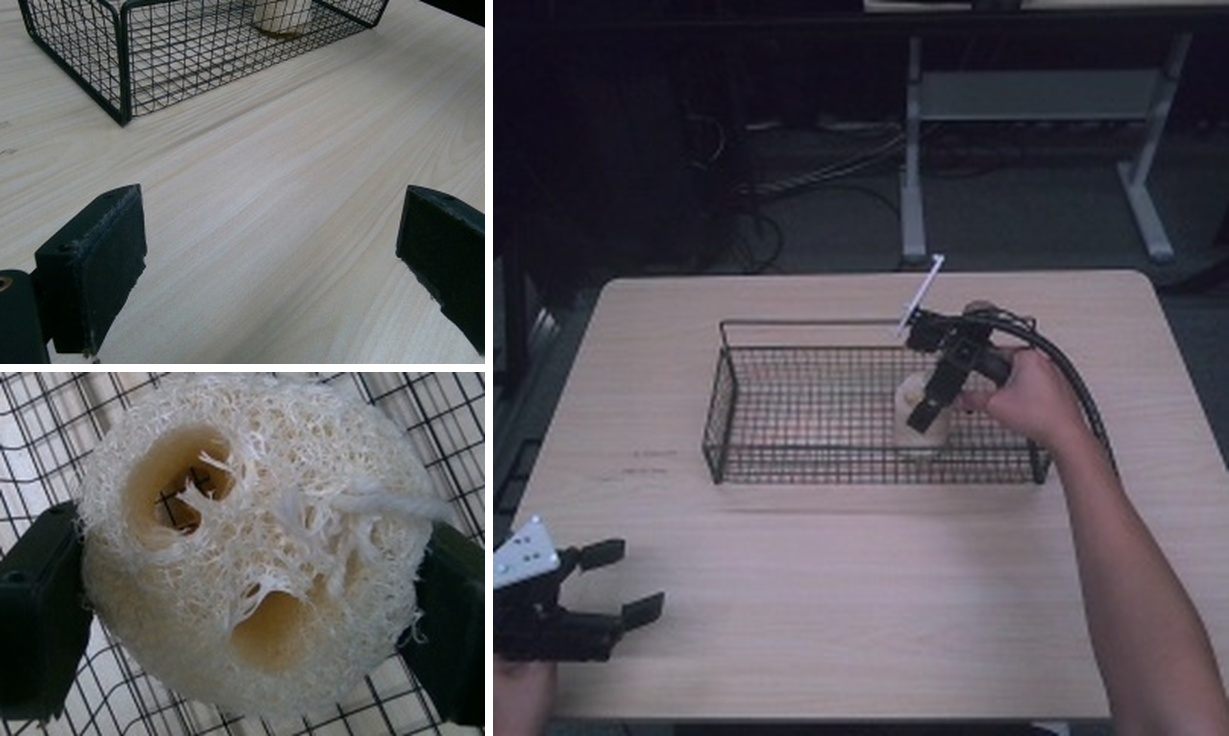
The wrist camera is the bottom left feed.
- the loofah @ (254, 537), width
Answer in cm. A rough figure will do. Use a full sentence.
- The span of the loofah @ (254, 537) from edge to edge is 6 cm.
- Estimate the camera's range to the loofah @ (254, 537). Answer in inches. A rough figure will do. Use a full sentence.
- Relative to the camera, the loofah @ (254, 537) sits at a depth of 3 in.
